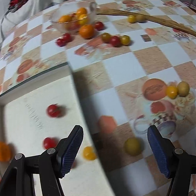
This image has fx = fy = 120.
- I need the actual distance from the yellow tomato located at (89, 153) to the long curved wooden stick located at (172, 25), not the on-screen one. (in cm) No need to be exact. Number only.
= 37
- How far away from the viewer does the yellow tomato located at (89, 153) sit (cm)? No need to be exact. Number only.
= 16
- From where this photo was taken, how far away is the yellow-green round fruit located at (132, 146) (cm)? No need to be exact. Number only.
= 15
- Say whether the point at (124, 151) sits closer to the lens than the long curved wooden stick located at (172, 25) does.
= yes
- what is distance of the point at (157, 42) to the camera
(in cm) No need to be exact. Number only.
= 23
